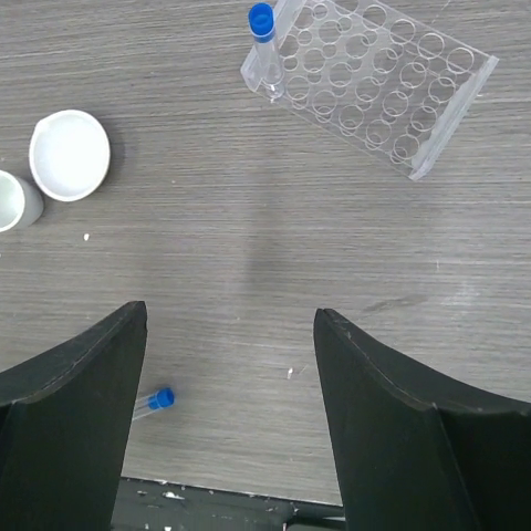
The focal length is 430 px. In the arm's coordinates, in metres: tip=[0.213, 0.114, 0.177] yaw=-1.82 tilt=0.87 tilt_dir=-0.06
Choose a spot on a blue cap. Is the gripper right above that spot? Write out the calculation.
Blue cap: pixel (262, 21)
Where the gripper would land: (281, 284)
Offset right in the image ≈ 0.000 m
Offset up in the image ≈ 0.139 m
Image right, in the arm's axes = (cos(yaw), sin(yaw)) = (cos(-1.82), sin(-1.82)) = (-0.247, -0.969)
Image up, in the arm's axes = (-sin(yaw), cos(yaw)) = (0.969, -0.247)
Move = offset right × image right + offset up × image up = 0.000 × (-0.247, -0.969) + 0.139 × (0.969, -0.247) = (0.135, -0.034) m
Target = tip + move = (0.213, 0.114) + (0.135, -0.034) = (0.348, 0.080) m
Distance to move = √(0.135² + (-0.034)²) = 0.139 m
Lined up (within 0.02 m)? 0.139 ≥ 0.02, so no
